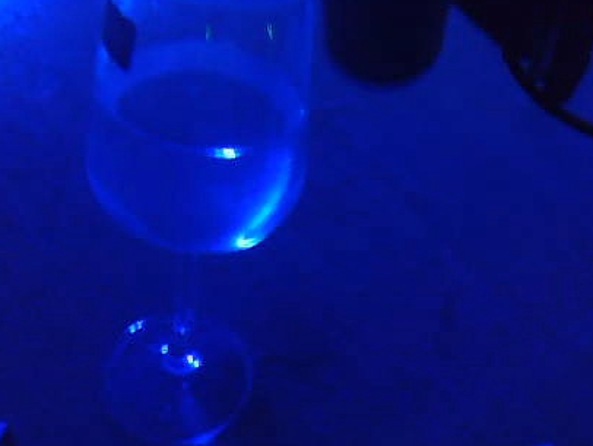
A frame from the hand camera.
1. From the camera, how far is the spot at pixel (246,214)? Reply in plain English.
The camera is 22.0 centimetres from the spot at pixel (246,214).
2. Which one is closer up, the spot at pixel (492,281) or the spot at pixel (136,107)? Reply in plain English.
It's the spot at pixel (136,107).
3. Which is nearest the camera out of the spot at pixel (53,38) and the spot at pixel (526,334)? Reply in plain English.
The spot at pixel (526,334).
4. I'm wondering how far the spot at pixel (526,334) is from the spot at pixel (246,214). Reply in plain English.
Around 25.0 centimetres, point to point.
5. Determine the distance from the spot at pixel (136,107) to the spot at pixel (53,38). Reply in plain English.
Straight line: 39.8 centimetres.
6. Estimate the true distance between the spot at pixel (120,345) and the spot at pixel (127,439). Reply in plain English.
I'd say 5.2 centimetres.
7. What's the z-distance of the spot at pixel (120,345) from the camera? Reply in plain English.
It's 35.4 centimetres away.
